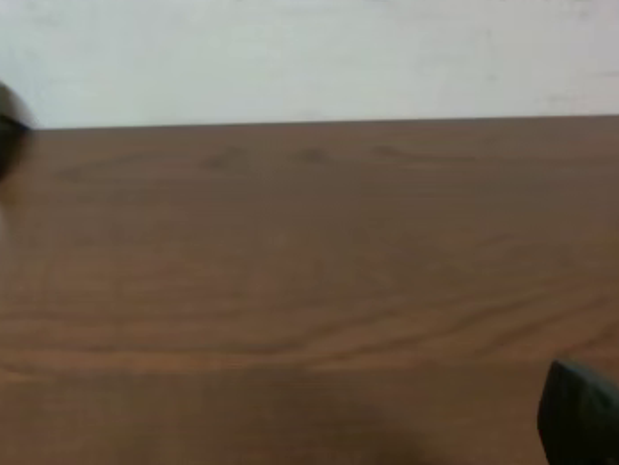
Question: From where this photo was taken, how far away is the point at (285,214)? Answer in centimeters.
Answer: About 44.9 centimeters from the camera.

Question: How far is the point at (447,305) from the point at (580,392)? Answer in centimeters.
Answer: Approximately 28.5 centimeters.

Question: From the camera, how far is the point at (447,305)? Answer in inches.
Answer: I'd say 14.6 inches.

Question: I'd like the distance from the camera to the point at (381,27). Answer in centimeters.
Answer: That's 55.2 centimeters.

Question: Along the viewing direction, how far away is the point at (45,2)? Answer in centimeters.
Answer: That's 49.7 centimeters.

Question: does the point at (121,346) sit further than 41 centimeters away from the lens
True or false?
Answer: false

